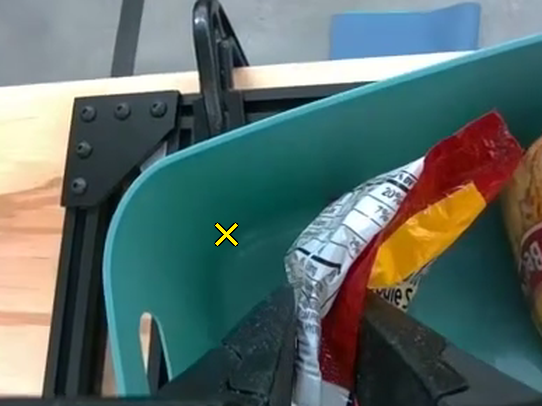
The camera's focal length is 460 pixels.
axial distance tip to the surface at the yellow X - 9.9 cm
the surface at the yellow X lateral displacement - left 3.5 cm
